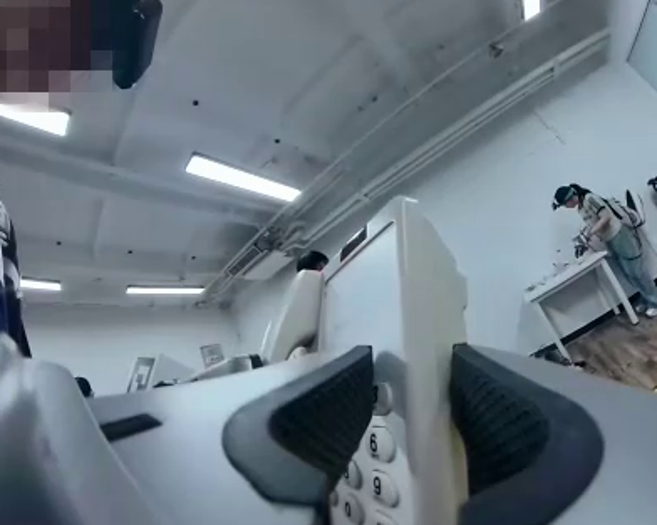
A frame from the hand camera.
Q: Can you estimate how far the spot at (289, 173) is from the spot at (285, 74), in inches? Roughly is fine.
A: I get 64 inches.
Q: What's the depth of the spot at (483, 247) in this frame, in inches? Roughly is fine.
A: About 108 inches from the camera.
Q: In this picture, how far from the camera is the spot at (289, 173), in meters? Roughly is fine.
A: That's 3.93 meters.
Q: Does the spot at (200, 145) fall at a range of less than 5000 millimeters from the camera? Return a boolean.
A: true
